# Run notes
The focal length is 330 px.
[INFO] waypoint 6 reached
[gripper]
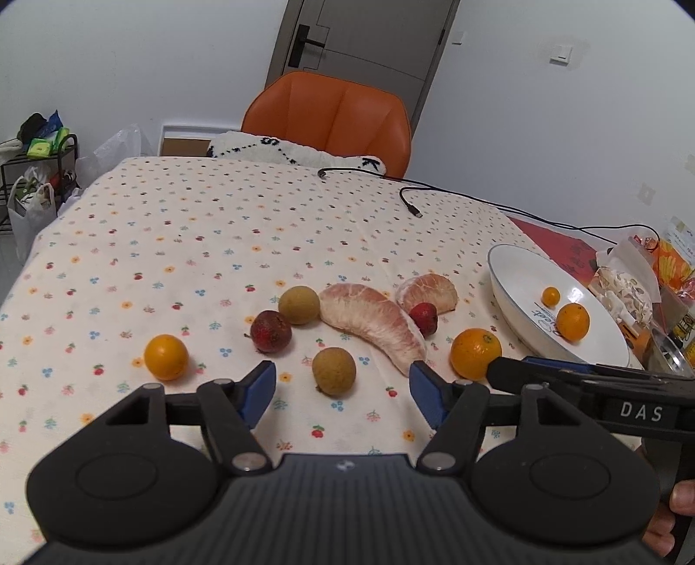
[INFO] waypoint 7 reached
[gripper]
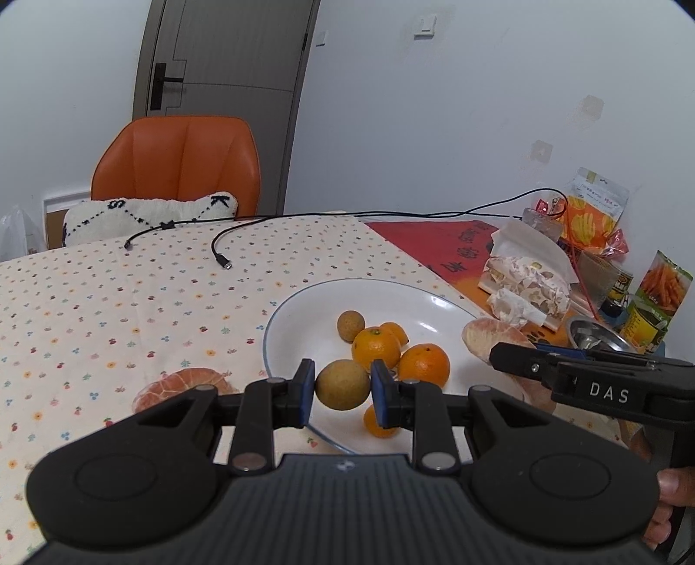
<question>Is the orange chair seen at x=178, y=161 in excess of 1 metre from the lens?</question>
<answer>no</answer>
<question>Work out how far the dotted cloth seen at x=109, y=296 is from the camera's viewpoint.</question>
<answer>Looks like 0.277 metres.</answer>
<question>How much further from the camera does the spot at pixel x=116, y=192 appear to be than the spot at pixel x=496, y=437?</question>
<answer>Looks like 0.599 metres.</answer>
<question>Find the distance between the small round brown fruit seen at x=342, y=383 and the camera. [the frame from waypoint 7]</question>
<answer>The small round brown fruit seen at x=342, y=383 sits about 0.144 metres away.</answer>
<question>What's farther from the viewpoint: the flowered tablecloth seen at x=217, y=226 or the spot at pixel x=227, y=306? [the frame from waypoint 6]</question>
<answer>My answer is the flowered tablecloth seen at x=217, y=226.</answer>
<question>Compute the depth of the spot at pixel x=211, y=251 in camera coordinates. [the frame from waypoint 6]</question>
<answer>Looks like 0.257 metres.</answer>
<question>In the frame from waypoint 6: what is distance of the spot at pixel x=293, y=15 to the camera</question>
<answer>About 1.127 metres from the camera.</answer>
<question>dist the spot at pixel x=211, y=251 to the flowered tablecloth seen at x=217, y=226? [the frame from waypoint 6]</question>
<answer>That's roughly 0.045 metres.</answer>
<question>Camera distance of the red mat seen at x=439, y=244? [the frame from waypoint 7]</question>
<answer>0.592 metres, roughly.</answer>
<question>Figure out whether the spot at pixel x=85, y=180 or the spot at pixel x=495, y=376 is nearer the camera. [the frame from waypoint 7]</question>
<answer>That would be the spot at pixel x=495, y=376.</answer>
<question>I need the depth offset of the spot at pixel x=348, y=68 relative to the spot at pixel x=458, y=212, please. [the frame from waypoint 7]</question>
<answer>0.255 metres more distance.</answer>
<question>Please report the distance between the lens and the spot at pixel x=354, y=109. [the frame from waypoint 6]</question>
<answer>About 0.842 metres.</answer>
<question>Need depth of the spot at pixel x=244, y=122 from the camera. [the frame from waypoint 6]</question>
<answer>Depth: 0.786 metres.</answer>
